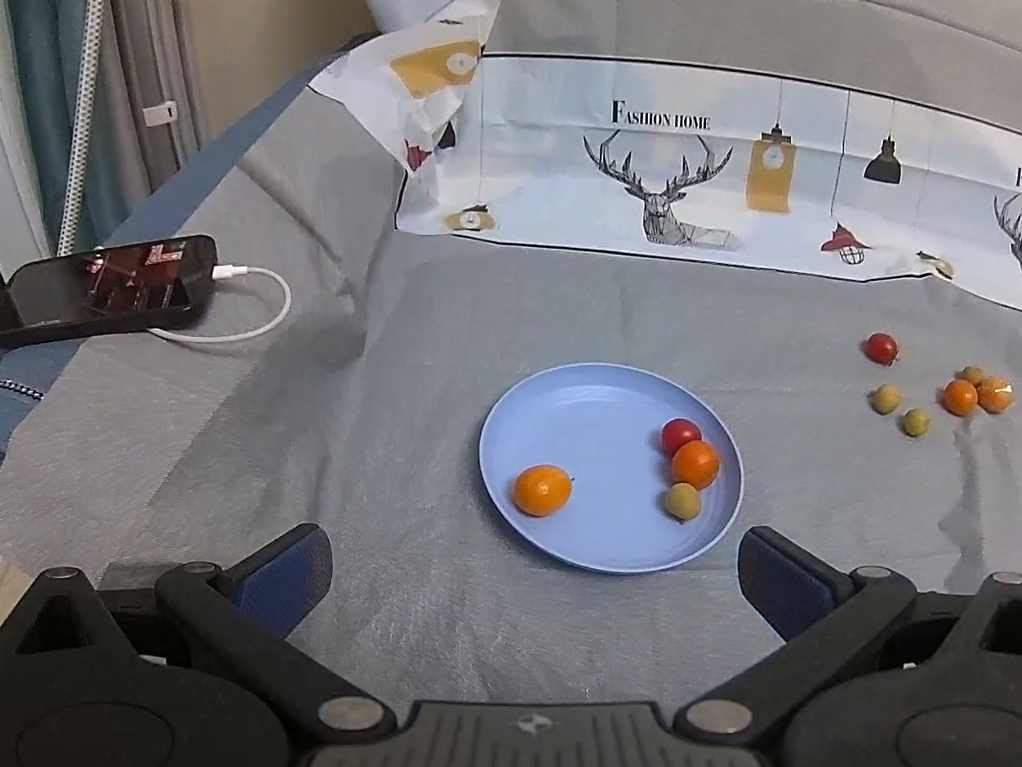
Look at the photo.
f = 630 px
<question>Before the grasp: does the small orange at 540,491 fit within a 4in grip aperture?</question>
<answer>Yes.</answer>
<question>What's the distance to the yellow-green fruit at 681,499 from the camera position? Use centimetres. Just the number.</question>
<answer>43.1</answer>
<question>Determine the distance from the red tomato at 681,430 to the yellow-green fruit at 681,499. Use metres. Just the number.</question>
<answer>0.062</answer>
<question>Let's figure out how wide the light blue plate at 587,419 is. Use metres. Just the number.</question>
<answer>0.195</answer>
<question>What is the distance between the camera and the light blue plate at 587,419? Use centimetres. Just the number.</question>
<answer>49.9</answer>
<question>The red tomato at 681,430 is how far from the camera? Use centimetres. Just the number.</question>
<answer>47.1</answer>
